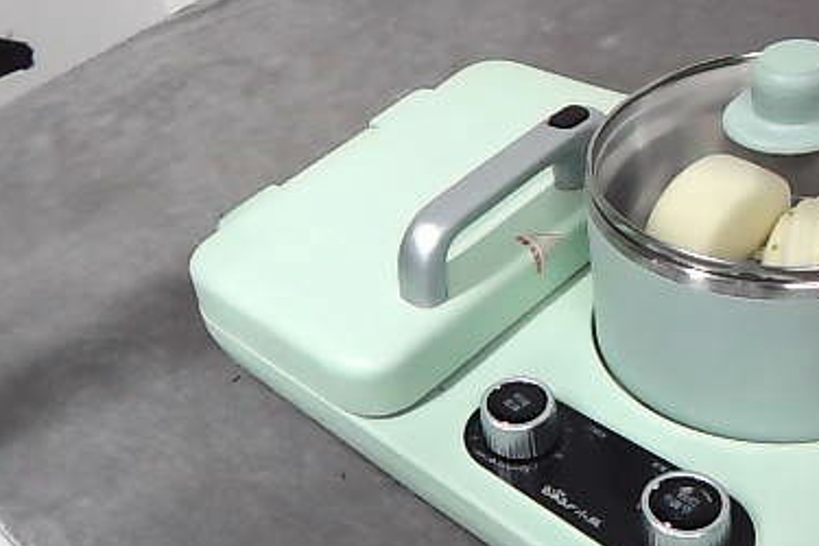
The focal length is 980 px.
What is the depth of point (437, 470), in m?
0.434
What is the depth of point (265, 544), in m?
0.494
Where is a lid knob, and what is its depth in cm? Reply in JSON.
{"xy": [793, 110], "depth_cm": 36.9}
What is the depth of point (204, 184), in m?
0.749
